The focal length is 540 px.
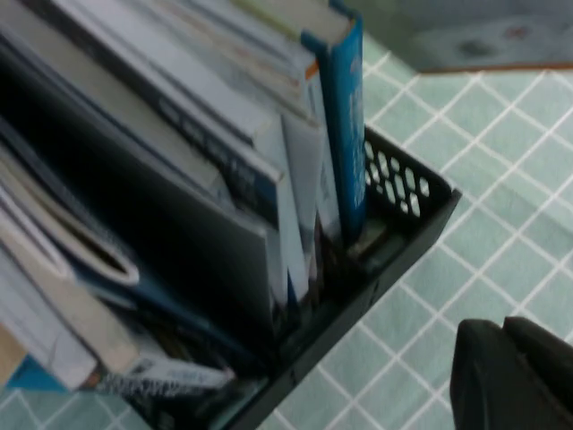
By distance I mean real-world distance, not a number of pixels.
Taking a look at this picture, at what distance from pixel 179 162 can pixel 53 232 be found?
2.22 inches

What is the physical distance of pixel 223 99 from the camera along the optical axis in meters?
0.212

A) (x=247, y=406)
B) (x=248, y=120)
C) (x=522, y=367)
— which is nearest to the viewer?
(x=522, y=367)

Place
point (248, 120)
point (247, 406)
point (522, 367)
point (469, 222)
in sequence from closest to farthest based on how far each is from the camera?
1. point (522, 367)
2. point (248, 120)
3. point (247, 406)
4. point (469, 222)

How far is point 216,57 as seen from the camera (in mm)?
221

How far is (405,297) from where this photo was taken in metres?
0.466

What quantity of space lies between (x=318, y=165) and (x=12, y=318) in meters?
0.140

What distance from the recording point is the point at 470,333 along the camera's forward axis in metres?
0.107

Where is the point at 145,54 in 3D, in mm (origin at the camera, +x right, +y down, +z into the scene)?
(-58, -68, 223)

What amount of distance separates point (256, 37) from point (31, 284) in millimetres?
135

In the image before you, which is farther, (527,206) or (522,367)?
(527,206)

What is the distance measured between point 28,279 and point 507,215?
1.314ft

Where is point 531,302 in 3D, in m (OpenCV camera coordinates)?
(0.199, 0.067, 0.452)

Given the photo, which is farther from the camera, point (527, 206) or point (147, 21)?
point (527, 206)

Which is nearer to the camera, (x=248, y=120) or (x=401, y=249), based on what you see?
(x=248, y=120)

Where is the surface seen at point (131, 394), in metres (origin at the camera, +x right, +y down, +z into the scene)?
(-0.071, 0.078, 0.247)

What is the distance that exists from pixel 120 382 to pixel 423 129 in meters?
0.399

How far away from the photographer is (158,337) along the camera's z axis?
245 millimetres

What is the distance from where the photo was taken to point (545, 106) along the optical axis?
1.735 feet

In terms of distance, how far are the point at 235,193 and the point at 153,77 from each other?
0.059 meters

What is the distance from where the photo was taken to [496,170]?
506 mm

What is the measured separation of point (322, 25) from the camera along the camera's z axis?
0.230 m

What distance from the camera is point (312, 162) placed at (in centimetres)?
23.9
